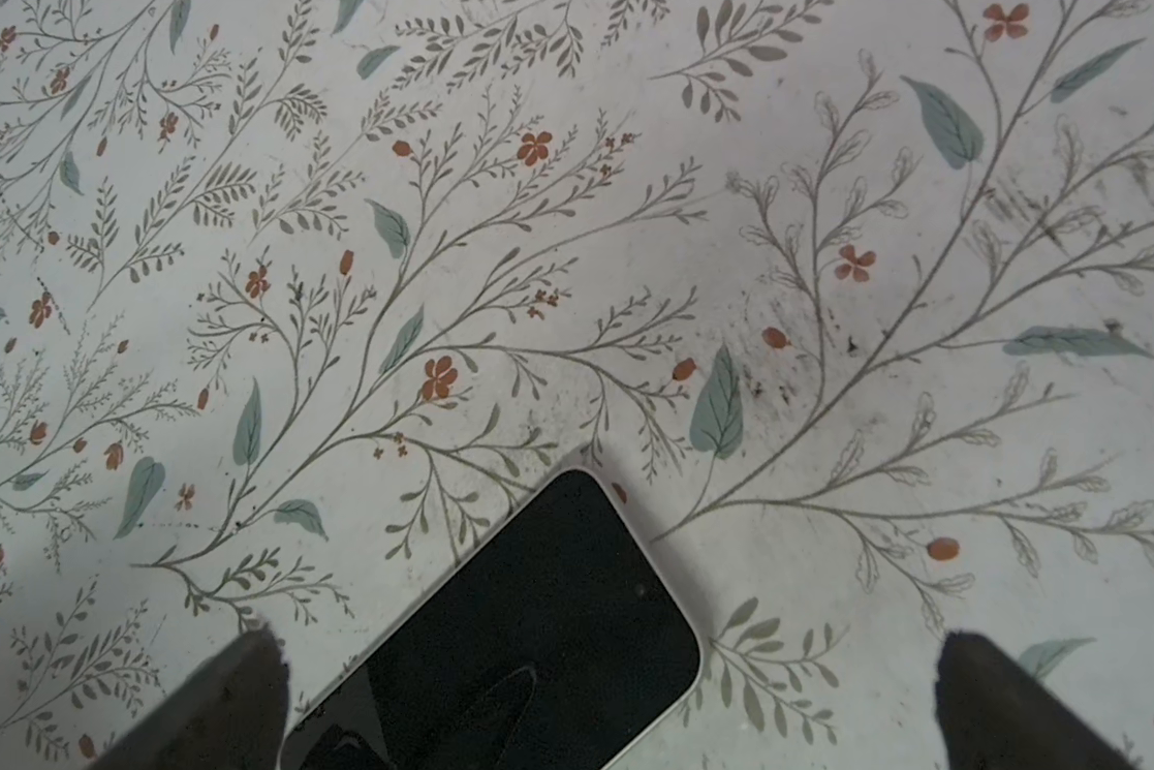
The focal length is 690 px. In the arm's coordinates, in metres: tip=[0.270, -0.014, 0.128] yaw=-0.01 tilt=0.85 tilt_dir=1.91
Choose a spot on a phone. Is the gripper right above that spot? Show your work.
Phone: pixel (543, 658)
Going straight down, the gripper lands at: (770, 598)
Error right in the picture ≈ -0.070 m
Error up in the picture ≈ -0.018 m
Picture right, in the arm's axes = (cos(yaw), sin(yaw)) = (cos(-0.01), sin(-0.01)) = (1.000, -0.010)
Picture up, in the arm's axes = (-sin(yaw), cos(yaw)) = (0.010, 1.000)
Move = error right * picture right + error up * picture up = -0.070 * (1.000, -0.010) + (-0.018) * (0.010, 1.000) = (-0.070, -0.017) m
New position = tip + move = (0.270, -0.014) + (-0.070, -0.017) = (0.200, -0.031) m
Distance to move = sqrt((-0.070)^2 + (-0.017)^2) = 0.072 m
Lined up (within 0.02 m)? 0.072 >= 0.02, so no
